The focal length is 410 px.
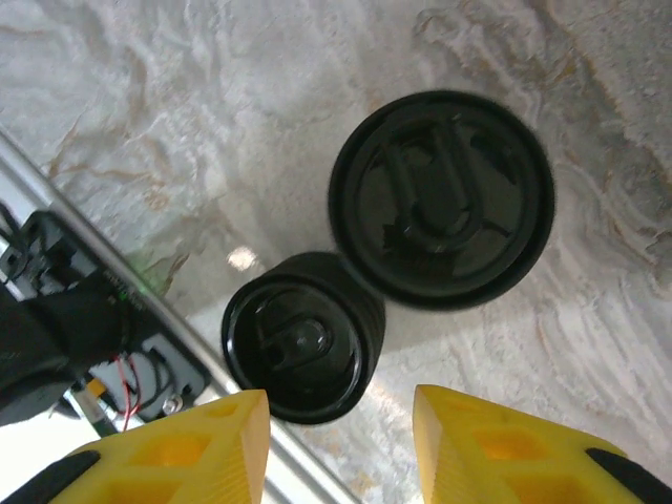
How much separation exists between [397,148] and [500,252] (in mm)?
56

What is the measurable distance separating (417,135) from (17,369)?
0.746 feet

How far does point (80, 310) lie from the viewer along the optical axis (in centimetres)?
28.1

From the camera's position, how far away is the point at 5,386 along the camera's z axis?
0.204 meters

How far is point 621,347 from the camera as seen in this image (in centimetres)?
26.1

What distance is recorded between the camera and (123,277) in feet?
1.074

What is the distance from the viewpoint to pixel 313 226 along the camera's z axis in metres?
0.292

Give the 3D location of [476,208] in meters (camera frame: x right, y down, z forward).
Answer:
(0.052, -0.017, 0.154)

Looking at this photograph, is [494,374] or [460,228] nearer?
[460,228]

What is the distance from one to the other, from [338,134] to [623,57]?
0.179 metres

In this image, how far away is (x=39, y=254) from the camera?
0.329 meters

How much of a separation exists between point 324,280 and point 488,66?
0.174 metres

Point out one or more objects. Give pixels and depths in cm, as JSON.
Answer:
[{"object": "takeout coffee", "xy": [441, 198], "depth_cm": 15.5}]

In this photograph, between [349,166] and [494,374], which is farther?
[494,374]

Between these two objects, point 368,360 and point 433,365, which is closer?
point 368,360

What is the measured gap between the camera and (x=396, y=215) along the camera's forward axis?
16.0 centimetres

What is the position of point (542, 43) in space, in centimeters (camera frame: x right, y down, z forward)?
(12.7, -13.0, 25.2)

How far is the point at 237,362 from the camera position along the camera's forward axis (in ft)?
0.785
